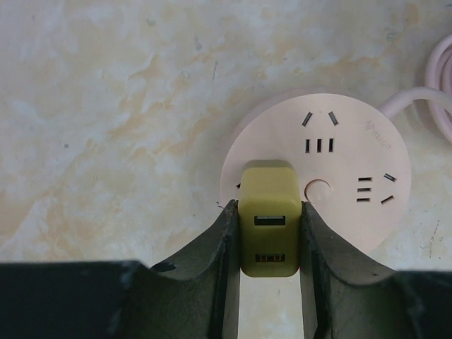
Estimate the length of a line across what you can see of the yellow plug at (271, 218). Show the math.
Physical size ≈ 2.4 cm
Endpoints: (239, 218), (299, 218)
Size in the image = 299 − 239 = 60 px
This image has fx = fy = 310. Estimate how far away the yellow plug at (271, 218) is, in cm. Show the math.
Distance = focal length × physical size ÷ size in the image = 310 × 2.4 ÷ 60 = 12.4 cm
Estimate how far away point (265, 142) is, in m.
0.16
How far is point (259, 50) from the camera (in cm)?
23.7
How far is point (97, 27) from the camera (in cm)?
22.5
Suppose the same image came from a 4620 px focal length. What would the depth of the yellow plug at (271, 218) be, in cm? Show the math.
Distance = focal length × physical size ÷ size in the image = 4620 × 2.4 ÷ 60 = 184.8 cm
